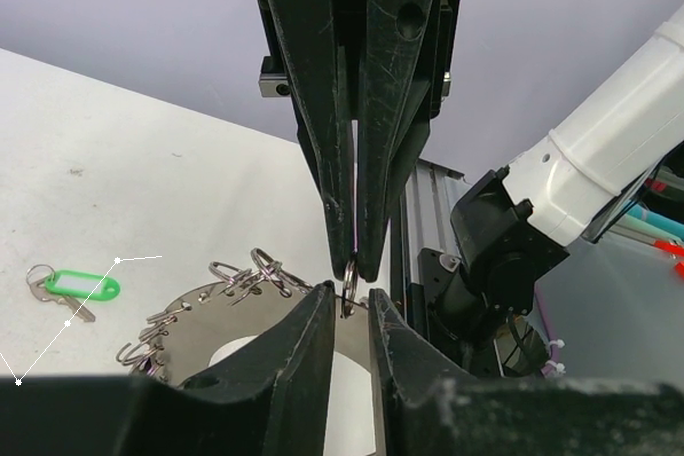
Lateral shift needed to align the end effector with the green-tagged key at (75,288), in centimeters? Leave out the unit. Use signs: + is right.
-21

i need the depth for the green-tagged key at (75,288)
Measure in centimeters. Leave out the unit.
33

